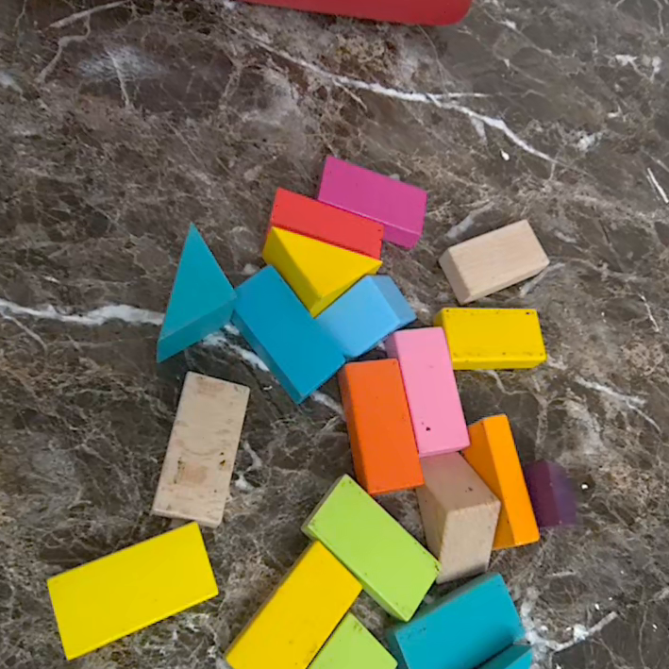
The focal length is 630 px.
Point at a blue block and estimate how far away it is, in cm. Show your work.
Location: (278, 326)
Opposite edges: (244, 282), (322, 383)
Size in pixels = sqrt((322 - 244)**2 + (383 - 282)**2) = 128 px
Physical size ~ 6.0 cm
Distance = focal length * physical size / size in pixels = 630 * 6.0 / 128 = 29.5 cm
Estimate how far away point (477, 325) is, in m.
0.341
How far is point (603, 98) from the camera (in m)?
0.447
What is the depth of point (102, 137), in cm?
32.4
